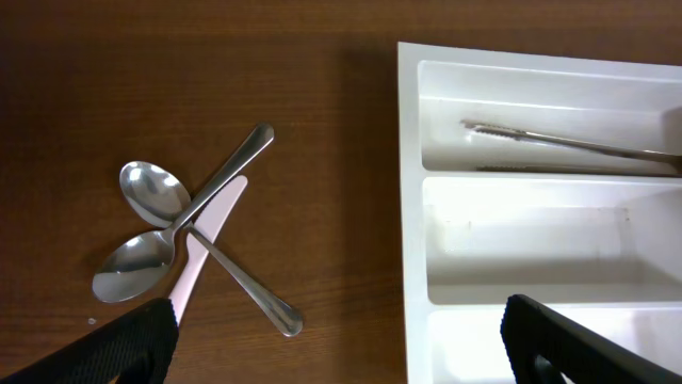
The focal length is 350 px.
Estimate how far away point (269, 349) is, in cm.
27.7
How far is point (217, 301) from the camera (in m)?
0.281
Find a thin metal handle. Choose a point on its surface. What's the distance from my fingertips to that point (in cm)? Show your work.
Where the fingertips would meet: pixel (338, 315), depth ~ 9.5 cm
Thin metal handle: pixel (282, 315), depth ~ 28.4 cm
Ahead = object depth - fingertip depth = 28.4 - 9.5 = 18.9 cm
Right of the fingertips ~ -4.8 cm
Down from the fingertips ~ 6.6 cm
Total distance = sqrt(ahead**2 + right**2 + down**2) = sqrt(18.9**2 + (-4.8)**2 + 6.6**2) = 20.6 cm
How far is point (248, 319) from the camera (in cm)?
28.1
